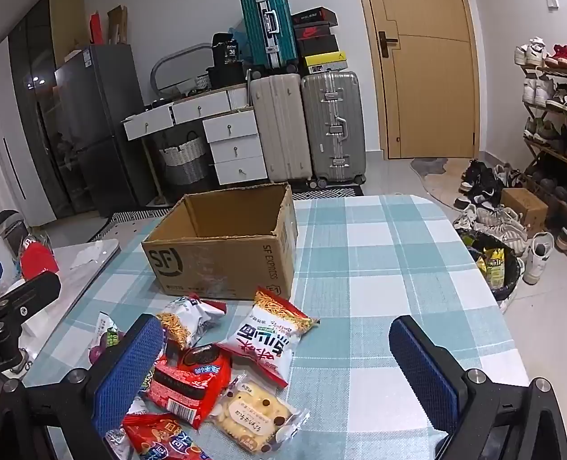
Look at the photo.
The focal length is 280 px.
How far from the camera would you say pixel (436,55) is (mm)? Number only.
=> 1572
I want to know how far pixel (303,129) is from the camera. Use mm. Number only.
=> 1601
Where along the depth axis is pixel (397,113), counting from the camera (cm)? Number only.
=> 187.4
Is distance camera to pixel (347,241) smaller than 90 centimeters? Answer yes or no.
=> Yes.
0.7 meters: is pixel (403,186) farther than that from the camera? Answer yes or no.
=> Yes.
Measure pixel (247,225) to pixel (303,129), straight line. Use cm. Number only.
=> 129.3
